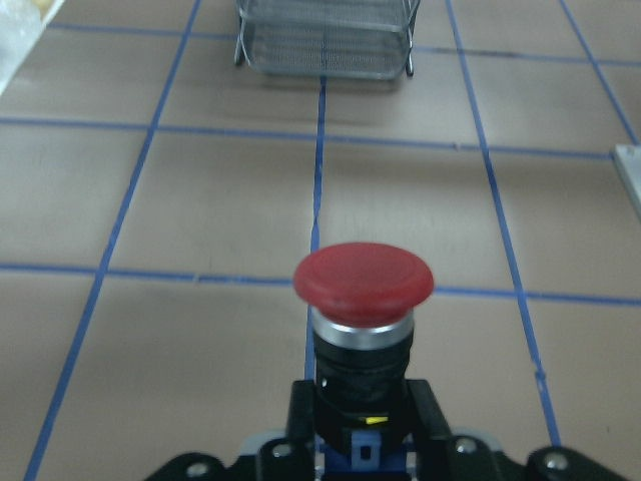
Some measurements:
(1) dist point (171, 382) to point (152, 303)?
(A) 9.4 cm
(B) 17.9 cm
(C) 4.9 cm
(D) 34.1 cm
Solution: (A)
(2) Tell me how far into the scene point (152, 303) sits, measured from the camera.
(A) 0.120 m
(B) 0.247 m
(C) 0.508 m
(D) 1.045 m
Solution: (C)
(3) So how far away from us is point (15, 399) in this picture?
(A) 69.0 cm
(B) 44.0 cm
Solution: (B)
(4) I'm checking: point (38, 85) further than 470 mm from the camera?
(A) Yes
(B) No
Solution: (A)
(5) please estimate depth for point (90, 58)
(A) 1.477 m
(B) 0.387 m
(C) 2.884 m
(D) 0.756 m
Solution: (D)
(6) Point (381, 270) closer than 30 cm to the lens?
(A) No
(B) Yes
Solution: (B)
